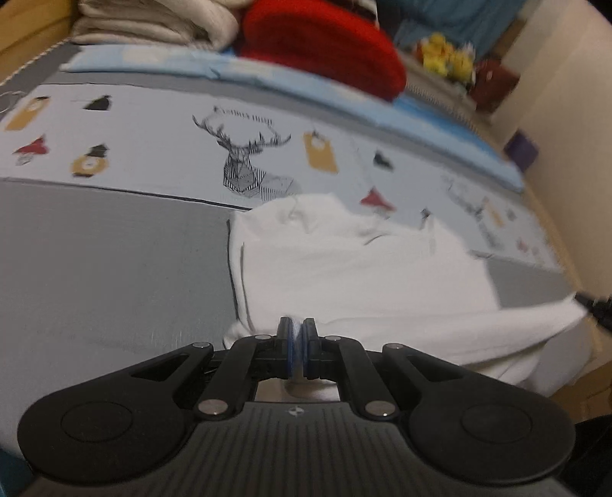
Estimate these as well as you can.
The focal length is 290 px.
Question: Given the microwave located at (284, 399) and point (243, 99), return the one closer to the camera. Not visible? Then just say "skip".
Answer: skip

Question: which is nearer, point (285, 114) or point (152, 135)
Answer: Point (152, 135)

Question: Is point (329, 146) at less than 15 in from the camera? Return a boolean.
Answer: False

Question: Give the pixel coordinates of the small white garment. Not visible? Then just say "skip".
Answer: (363, 275)

